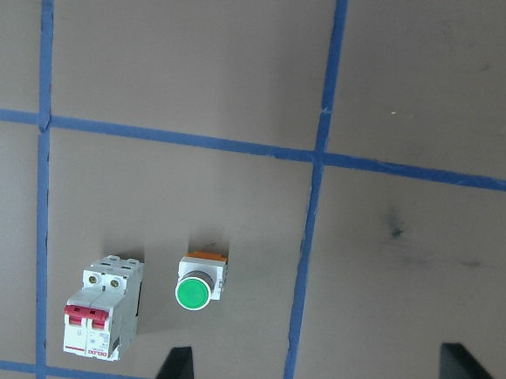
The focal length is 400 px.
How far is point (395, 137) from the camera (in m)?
0.347
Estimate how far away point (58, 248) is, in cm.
36.5
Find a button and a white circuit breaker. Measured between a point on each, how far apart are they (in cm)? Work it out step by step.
Button: pixel (200, 282), depth: about 30.9 cm
White circuit breaker: pixel (101, 307), depth: about 30.5 cm
Offset across the image: about 7.6 cm
Depth offset = 30.9 - 30.5 = 0.4 cm
Total distance = sqrt(offset across the image^2 + depth offset^2) = sqrt(7.6^2 + 0.4^2) = 7.6 cm
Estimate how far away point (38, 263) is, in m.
0.368
